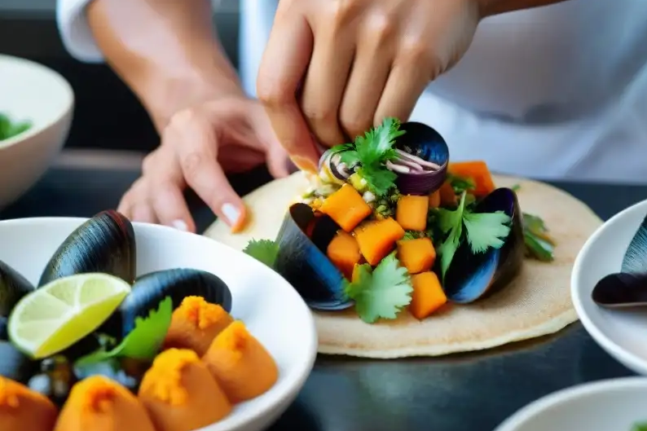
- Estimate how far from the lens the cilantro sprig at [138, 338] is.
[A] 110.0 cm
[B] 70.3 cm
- [B]
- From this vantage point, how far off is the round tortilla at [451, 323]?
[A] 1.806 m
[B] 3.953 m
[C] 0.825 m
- [C]
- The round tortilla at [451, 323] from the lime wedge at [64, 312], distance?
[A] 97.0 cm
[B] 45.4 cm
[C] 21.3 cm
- [C]
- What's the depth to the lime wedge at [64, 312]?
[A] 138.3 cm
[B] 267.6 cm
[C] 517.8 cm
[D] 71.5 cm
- [D]
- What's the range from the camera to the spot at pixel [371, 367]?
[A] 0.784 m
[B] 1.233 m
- [A]
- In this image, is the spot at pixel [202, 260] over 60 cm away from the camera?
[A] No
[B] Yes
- [B]
